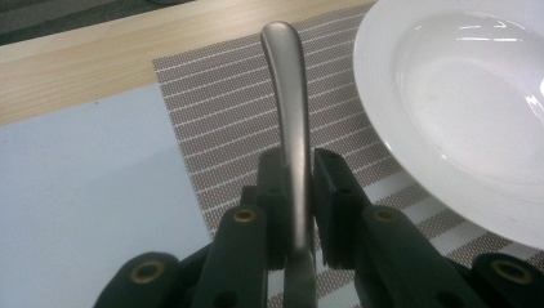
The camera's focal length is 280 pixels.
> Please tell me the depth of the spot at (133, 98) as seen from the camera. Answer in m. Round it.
0.20
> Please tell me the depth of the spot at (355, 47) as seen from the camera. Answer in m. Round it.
0.18
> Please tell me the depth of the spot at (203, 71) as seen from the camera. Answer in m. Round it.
0.21
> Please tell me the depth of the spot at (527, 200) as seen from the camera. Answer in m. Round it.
0.16
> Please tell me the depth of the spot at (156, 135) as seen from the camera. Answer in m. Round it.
0.19
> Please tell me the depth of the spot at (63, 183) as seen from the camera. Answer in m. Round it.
0.17
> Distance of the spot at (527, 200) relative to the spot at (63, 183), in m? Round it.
0.28
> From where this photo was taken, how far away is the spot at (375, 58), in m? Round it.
0.19
